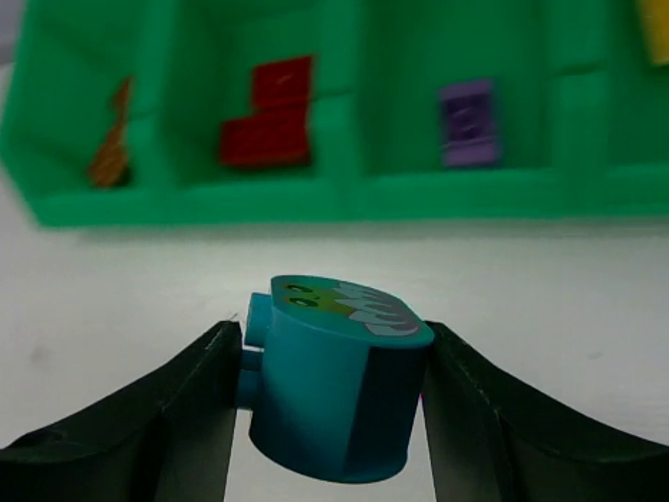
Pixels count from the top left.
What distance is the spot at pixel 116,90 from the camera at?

About 44.0 centimetres.

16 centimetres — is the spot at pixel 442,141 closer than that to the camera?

No.

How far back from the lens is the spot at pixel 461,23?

About 36.5 centimetres.

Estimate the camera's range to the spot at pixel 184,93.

About 34.8 centimetres.

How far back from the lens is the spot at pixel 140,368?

About 39.0 centimetres.

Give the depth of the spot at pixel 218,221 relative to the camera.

About 36.2 centimetres.

